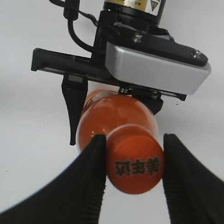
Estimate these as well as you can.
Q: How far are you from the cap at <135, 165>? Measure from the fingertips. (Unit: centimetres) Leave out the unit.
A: 1.5
